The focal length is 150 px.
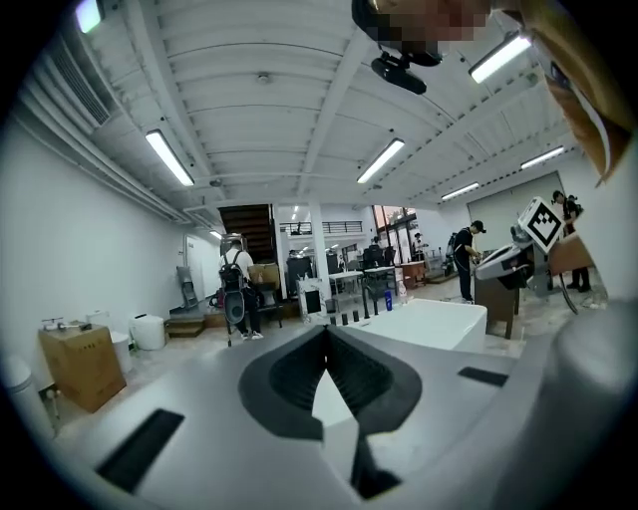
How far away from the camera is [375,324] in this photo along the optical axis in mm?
1009

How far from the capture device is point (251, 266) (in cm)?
202.5

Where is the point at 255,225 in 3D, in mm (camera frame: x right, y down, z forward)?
(-1449, -610, 3162)

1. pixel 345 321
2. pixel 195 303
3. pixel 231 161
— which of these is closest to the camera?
pixel 345 321

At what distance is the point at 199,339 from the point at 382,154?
12.227 ft

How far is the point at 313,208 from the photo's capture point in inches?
117.81

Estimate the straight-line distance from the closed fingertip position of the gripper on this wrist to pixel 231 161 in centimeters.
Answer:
246.8

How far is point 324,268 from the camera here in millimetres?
2910

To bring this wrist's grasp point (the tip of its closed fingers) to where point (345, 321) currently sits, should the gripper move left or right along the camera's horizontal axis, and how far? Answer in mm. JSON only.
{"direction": "right", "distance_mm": 169}

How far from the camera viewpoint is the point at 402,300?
4.220ft

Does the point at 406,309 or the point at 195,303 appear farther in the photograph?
the point at 195,303

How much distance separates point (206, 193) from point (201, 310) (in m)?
2.207

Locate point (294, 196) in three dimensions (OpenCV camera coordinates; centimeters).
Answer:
(-52.2, -112.1, 285.8)

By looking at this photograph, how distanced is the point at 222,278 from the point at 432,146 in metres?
3.614

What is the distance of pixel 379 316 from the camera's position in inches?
43.66

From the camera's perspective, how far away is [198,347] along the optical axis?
1.476 m

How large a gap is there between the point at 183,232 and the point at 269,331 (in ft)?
9.524

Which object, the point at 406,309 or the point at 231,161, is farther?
the point at 231,161

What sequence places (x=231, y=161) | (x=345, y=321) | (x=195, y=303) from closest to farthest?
(x=345, y=321) < (x=231, y=161) < (x=195, y=303)

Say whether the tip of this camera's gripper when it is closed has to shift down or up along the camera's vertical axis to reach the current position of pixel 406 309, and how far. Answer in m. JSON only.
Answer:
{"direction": "down", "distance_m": 0.437}

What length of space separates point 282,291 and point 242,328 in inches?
43.45

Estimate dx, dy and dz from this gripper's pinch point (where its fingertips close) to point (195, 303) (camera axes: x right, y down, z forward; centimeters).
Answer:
(-269.0, 103.2, 248.4)

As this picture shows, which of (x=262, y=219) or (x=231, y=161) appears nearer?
(x=231, y=161)

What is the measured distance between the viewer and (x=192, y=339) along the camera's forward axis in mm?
1662

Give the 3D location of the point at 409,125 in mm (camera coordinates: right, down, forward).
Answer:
(1078, -1567, 1342)

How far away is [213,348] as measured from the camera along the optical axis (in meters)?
1.507

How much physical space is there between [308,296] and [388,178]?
8.686 feet
